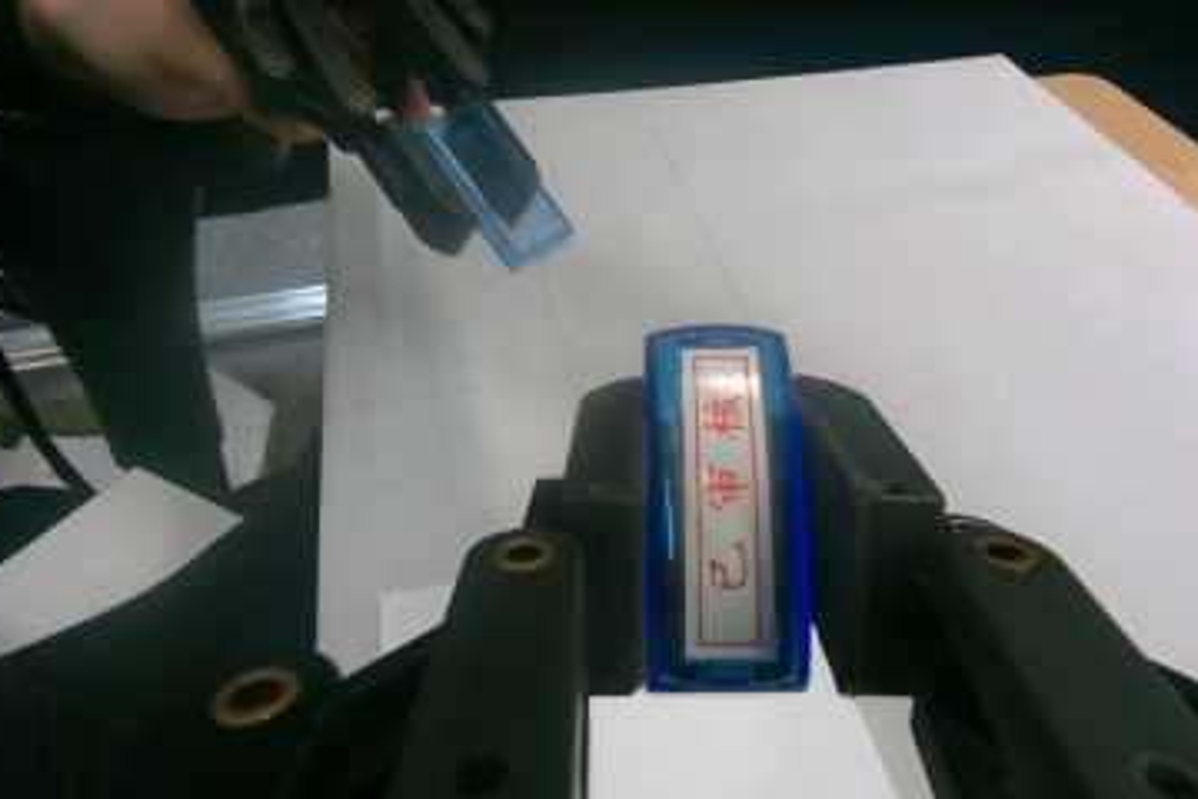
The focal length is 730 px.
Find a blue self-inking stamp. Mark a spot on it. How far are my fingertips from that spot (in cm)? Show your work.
Where the fingertips would meet: at (711, 440), depth ≈ 11.2 cm
Blue self-inking stamp: at (727, 501), depth ≈ 8.5 cm
Forward = object depth − fingertip depth = 8.5 − 11.2 = -2.7 cm
Right of the fingertips ≈ 0.0 cm
Down from the fingertips ≈ 0.6 cm
Distance = √(forward² + right² + down²) = √((-2.7)² + 0.0² + 0.6²) = 2.8 cm
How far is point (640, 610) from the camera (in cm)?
7.7
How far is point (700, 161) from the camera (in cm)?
44.4
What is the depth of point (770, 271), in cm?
37.9
